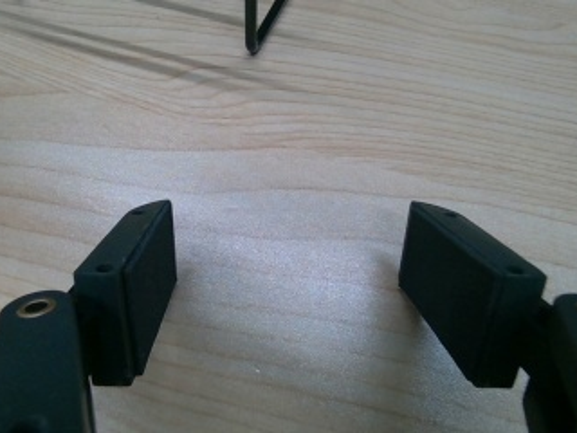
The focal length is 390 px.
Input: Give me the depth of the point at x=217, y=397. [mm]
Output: Maybe 91mm.
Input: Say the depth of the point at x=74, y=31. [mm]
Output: Looks like 149mm.
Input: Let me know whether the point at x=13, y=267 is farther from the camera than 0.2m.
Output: Nope
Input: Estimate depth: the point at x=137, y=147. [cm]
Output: Maybe 12.4cm.
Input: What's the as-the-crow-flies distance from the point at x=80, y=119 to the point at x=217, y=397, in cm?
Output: roughly 10.0cm
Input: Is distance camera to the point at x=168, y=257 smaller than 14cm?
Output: Yep
